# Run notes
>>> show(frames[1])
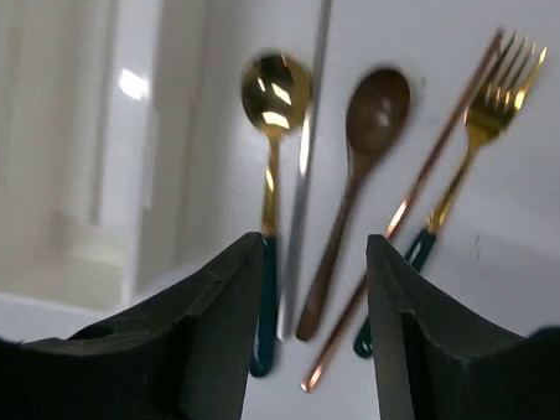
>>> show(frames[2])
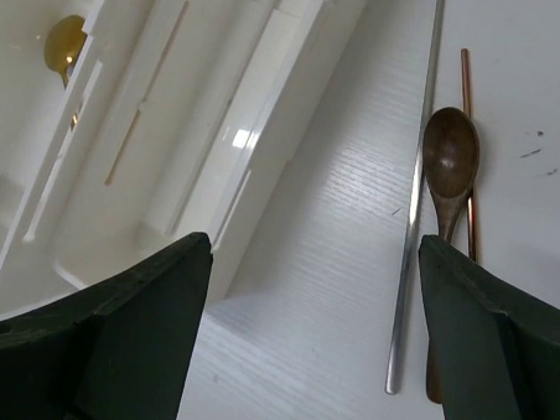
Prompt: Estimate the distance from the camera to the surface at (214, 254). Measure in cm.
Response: 27.0

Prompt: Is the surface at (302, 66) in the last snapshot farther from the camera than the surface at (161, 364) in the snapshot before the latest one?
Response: yes

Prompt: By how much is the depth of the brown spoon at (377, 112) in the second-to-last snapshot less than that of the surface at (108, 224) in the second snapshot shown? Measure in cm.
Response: 7.2

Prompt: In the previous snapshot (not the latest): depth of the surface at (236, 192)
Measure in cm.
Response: 29.3

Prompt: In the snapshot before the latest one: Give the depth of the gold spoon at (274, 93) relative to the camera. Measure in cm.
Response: 26.8

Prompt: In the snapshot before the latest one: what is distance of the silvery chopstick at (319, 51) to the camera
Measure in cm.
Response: 27.3

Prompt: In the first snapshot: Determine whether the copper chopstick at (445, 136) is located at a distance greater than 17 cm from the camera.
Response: yes

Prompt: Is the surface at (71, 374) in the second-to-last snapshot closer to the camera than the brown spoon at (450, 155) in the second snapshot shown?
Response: yes

